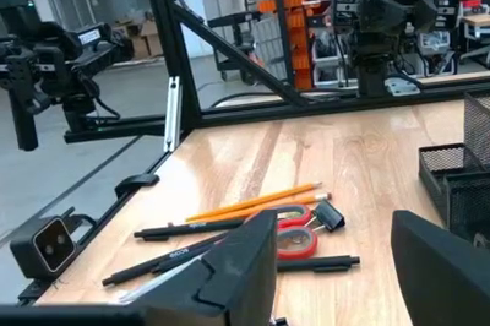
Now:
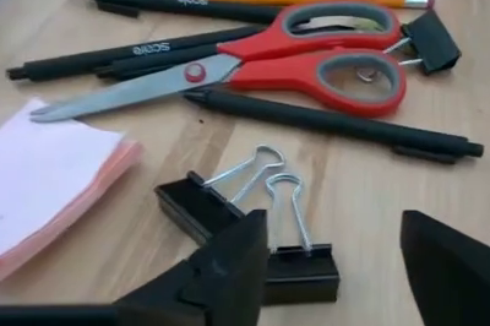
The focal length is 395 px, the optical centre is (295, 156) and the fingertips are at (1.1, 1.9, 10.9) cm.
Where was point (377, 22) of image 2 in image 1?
[299, 212]
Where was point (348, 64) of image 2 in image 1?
[286, 236]
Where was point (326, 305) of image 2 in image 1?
out of view
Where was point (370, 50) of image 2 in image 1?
[296, 226]
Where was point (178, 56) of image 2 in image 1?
[194, 253]
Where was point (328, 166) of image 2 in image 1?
[282, 286]
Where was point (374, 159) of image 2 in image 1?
[305, 278]
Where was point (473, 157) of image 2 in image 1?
[356, 264]
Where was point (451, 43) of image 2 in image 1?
[338, 213]
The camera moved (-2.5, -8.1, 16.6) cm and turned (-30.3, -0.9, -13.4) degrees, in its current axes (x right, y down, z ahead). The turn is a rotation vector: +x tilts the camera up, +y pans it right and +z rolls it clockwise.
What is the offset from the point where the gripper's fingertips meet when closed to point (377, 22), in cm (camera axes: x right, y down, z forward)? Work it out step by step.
Match in image 1: (299, 212)
Lens distortion: small
Without the rotation = (299, 212) rotated by (30.3, 0.9, 13.4) degrees = (318, -3)
Parallax in x = 318 - 377 = -59 px
Pixels from centre = 318 - 295 = 23 px
Depth = (focal length * move right - pixels from centre * move ahead) / parallax = (395 * (-2.5) - 23 * 16.6) / (-59) = (-987.5 - 381.8) / (-59) = -1369.3 / (-59) = 23.2 cm
Right of the camera = (x - centre x) * depth / focal length = (377 - 295) * 23.2 / 395 = 4.8 cm
Down from the camera = (y - centre y) * depth / focal length = (22 - 156) * 23.2 / 395 = -7.9 cm
From the fingertips = (right, down, depth) - fingertips = (4.8, -7.9, 23.2) - (1.1, 1.9, 10.9) = (3.7, -9.8, 12.3) cm
Between the fingers? no
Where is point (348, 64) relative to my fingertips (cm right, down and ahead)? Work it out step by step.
Match in image 1: (286, 236)
Lens distortion: small
Without the rotation = (286, 236) rotated by (30.3, 0.9, 13.4) degrees = (299, 19)
Parallax in x = 299 - 348 = -49 px
Pixels from centre = 299 - 295 = 4 px
Depth = (focal length * move right - pixels from centre * move ahead) / parallax = (395 * (-2.5) - 4 * 16.6) / (-49) = (-987.5 - 66.4) / (-49) = -1053.9 / (-49) = 21.5 cm
Right of the camera = (x - centre x) * depth / focal length = (348 - 295) * 21.5 / 395 = 2.9 cm
Down from the camera = (y - centre y) * depth / focal length = (64 - 156) * 21.5 / 395 = -5.0 cm
From the fingertips = (right, down, depth) - fingertips = (2.9, -5.0, 21.5) - (1.1, 1.9, 10.9) = (1.8, -6.9, 10.6) cm
Between the fingers? no
